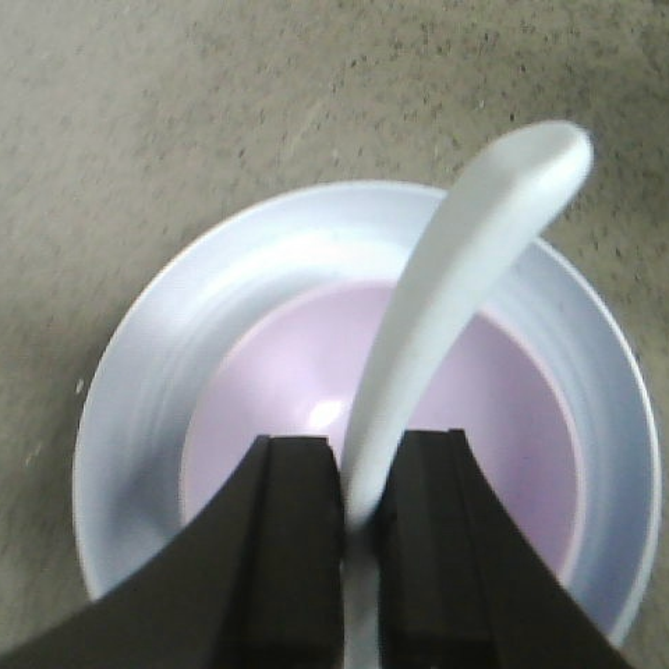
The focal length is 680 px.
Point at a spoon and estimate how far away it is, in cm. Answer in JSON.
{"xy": [524, 177], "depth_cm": 7.4}
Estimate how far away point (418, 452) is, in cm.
10.4
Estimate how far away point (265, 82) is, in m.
0.38
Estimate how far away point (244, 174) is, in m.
0.36
